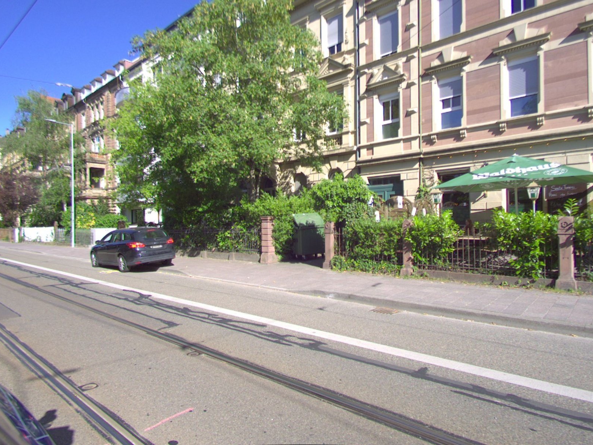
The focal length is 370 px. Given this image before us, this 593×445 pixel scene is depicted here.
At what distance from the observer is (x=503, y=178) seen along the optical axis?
9920 mm

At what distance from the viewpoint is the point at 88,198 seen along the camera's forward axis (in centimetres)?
3670

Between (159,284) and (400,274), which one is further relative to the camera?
(159,284)

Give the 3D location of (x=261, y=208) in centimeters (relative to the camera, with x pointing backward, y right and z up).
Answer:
(-1361, -128, 50)

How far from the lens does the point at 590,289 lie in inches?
283

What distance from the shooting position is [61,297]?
28.5 feet

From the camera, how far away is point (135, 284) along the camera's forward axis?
10.6m

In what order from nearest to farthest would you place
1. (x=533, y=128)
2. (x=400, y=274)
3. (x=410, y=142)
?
(x=400, y=274) → (x=533, y=128) → (x=410, y=142)

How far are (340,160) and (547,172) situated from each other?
10.2 metres

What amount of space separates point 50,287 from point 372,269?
866 centimetres

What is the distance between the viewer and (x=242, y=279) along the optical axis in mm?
11300

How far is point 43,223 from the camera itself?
41.8 m

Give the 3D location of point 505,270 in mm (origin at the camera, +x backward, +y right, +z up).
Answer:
(-8729, 5001, -1110)

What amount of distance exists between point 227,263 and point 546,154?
480 inches

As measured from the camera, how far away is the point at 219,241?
606 inches

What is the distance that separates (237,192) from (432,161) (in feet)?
28.3

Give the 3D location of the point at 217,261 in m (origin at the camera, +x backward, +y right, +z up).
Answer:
(-15.51, -3.29, -1.59)

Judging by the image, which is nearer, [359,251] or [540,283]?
[540,283]

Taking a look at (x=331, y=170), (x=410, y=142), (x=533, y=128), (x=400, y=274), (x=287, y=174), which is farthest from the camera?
(x=287, y=174)

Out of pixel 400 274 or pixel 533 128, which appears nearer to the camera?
pixel 400 274

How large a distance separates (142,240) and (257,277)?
423 cm

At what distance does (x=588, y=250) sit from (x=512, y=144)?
6096 mm

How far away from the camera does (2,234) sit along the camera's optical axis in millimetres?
43378
